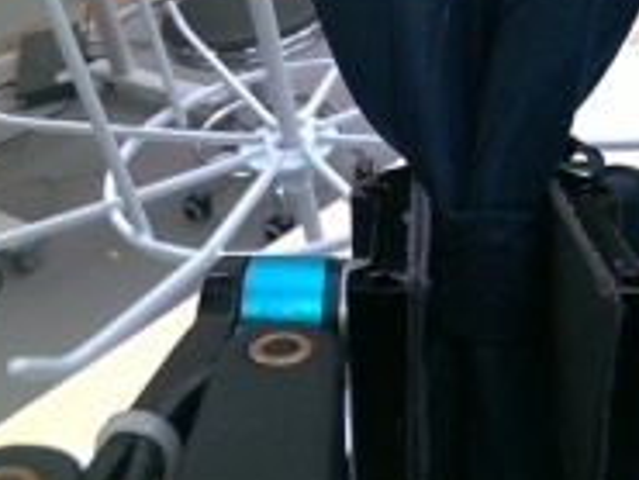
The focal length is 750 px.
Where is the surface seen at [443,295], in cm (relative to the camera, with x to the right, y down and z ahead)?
(1.4, 0.6, 8.5)

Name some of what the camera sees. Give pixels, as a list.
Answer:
- dark navy bow tie (488,43)

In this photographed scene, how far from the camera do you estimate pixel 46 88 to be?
214.9 centimetres

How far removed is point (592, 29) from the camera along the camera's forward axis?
0.08 meters

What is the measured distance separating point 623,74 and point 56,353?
3.762 ft

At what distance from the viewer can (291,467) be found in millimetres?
57

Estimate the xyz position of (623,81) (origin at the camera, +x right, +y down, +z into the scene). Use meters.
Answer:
(0.249, -0.130, 0.584)

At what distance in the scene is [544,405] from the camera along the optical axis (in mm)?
84

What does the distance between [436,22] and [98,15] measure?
6.629 feet

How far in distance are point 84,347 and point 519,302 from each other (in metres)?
1.38

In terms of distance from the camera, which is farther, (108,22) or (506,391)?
(108,22)

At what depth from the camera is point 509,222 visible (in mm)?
83

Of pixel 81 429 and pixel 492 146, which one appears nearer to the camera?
pixel 492 146

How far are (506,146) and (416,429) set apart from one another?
0.03 metres

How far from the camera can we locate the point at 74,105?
2.13m

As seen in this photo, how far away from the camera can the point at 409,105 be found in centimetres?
8.0

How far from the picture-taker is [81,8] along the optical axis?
244.4cm
